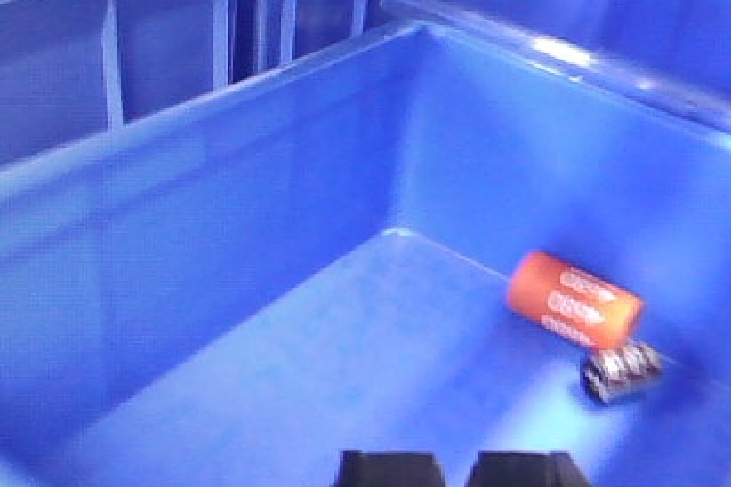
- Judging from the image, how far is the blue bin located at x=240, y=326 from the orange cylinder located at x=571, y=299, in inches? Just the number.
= 8
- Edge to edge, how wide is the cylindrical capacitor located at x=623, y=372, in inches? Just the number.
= 1
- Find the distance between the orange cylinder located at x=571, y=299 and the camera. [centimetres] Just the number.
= 58
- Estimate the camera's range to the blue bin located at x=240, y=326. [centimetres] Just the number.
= 54
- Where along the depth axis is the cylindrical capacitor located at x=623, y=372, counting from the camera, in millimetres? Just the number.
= 548
